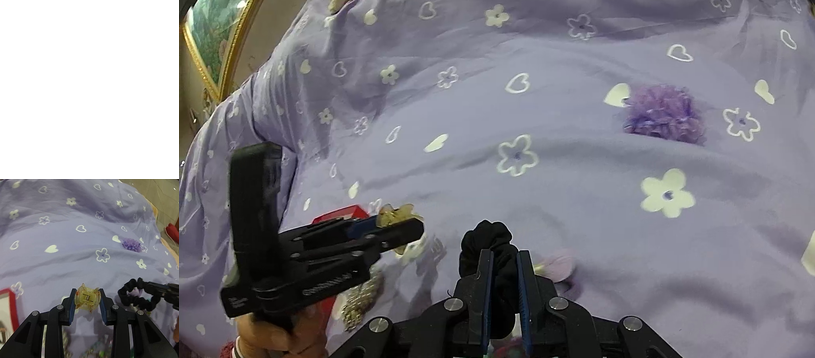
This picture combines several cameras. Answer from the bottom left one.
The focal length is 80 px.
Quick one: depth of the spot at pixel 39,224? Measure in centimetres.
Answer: 24.5 cm
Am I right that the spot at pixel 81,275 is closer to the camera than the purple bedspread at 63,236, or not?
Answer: yes
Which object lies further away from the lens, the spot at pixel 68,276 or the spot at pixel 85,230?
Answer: the spot at pixel 85,230
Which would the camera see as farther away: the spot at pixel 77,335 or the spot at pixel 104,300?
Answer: the spot at pixel 77,335
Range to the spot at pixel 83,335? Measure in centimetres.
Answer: 11.8 cm
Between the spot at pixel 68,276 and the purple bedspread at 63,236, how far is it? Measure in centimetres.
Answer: 14.1 cm
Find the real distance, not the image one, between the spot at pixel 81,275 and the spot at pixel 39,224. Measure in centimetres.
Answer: 24.9 cm
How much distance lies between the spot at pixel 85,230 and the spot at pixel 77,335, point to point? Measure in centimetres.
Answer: 31.8 cm
